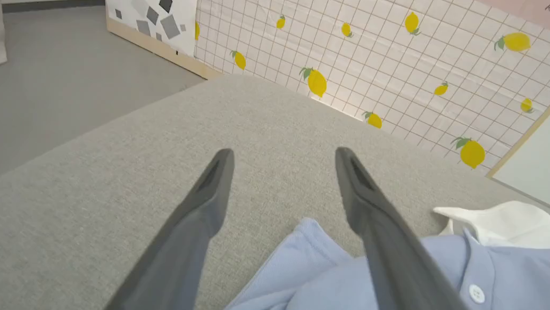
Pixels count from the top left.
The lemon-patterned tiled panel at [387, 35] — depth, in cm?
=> 79.1 centimetres.
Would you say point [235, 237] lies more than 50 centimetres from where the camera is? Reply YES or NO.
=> NO.
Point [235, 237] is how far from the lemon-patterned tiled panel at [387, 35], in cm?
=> 81.8 centimetres.
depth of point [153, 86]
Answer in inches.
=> 40.6 inches.
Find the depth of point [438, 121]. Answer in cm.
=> 85.8 centimetres.
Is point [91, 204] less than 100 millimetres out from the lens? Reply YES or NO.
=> NO.
